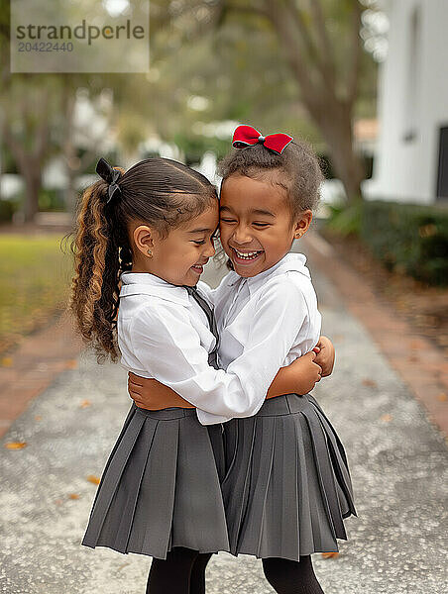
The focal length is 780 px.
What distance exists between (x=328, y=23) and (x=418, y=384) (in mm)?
21111

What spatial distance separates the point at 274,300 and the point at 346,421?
2.61 metres

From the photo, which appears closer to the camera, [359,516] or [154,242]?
[154,242]

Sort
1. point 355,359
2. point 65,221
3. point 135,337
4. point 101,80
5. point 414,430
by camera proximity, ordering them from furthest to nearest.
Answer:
1. point 65,221
2. point 101,80
3. point 355,359
4. point 414,430
5. point 135,337

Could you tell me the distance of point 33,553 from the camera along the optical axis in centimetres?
279

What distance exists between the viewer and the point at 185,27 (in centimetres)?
1543

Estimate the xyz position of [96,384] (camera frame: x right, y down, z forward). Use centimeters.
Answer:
(-82, 57, 504)

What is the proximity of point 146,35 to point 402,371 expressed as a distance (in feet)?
35.6

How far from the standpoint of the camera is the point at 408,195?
43.3ft

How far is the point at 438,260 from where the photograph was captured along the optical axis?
8.29 m

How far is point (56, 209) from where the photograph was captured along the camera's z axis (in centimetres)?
3050

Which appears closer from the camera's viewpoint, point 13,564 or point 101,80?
point 13,564

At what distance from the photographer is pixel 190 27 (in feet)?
50.5

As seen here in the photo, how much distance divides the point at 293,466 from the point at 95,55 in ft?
51.9

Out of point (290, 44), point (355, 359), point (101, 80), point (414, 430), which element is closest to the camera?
point (414, 430)

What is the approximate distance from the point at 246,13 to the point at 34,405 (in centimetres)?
1158

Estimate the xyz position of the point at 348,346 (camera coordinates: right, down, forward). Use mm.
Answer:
(980, 387, 6148)

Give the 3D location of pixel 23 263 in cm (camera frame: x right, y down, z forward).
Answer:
(-319, -53, 1241)

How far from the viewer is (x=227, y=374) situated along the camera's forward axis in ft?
5.92

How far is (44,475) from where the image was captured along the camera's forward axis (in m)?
3.52

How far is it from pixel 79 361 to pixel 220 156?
367 cm

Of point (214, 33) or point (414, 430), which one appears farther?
point (214, 33)

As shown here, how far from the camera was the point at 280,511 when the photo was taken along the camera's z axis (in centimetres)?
194
